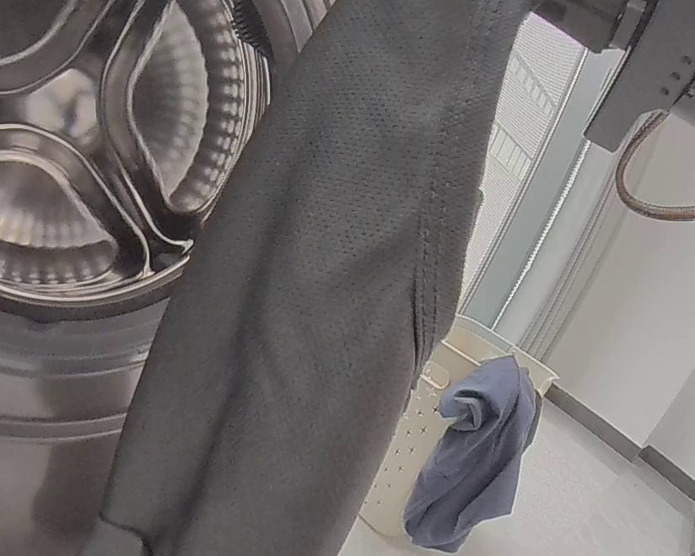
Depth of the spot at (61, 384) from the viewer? ~0.270m
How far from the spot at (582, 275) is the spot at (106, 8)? ~2.252m
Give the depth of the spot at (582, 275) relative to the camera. ~2.130m
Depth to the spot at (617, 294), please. ~2.186m
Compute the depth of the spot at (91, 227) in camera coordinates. ~0.509m
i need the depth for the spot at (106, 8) ~0.419m
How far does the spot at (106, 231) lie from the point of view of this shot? ~0.525m
